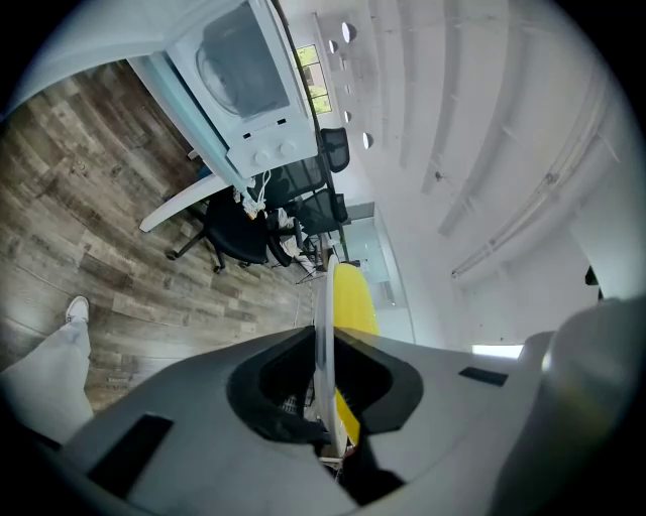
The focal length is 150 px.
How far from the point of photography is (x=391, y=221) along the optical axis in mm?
4053

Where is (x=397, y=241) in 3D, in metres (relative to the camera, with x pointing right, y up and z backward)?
(2.006, 0.348, -3.727)

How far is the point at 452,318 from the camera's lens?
2.462m

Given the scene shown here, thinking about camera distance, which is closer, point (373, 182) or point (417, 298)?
point (417, 298)

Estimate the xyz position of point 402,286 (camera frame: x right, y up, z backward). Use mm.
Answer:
(1914, -751, -3278)

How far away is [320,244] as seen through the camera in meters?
1.901

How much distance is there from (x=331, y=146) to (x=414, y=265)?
3.361m

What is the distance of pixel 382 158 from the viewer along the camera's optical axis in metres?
4.922

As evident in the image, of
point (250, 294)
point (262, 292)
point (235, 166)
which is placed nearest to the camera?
point (235, 166)

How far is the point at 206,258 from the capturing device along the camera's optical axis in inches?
39.49

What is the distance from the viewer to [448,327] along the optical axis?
242.3cm

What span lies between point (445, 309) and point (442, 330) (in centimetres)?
43.1

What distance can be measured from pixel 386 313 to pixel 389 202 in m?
3.280

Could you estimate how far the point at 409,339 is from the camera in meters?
2.597

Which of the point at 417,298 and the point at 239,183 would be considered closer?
the point at 239,183

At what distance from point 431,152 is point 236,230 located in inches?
175.29

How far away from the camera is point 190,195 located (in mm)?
449

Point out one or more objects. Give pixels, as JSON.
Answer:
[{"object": "plate", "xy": [326, 301]}, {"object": "microwave", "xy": [242, 81]}, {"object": "corn", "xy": [353, 297]}]
